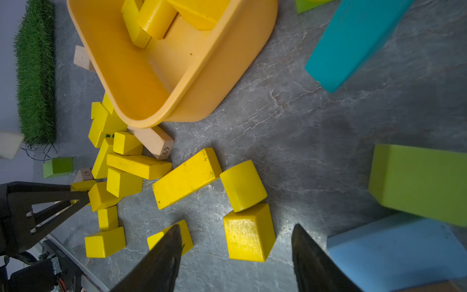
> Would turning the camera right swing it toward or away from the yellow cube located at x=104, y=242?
away from
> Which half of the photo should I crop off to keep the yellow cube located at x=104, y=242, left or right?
right
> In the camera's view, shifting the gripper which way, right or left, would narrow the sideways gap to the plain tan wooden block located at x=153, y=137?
left
